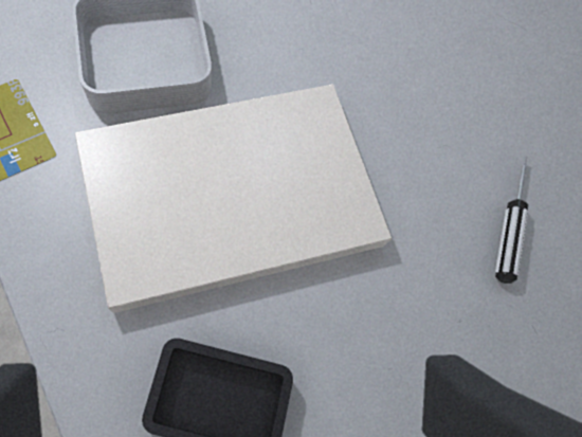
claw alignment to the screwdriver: Right 23 centimetres; up 1 centimetre.
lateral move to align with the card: Left 19 centimetres.
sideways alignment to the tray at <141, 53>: Left 8 centimetres.
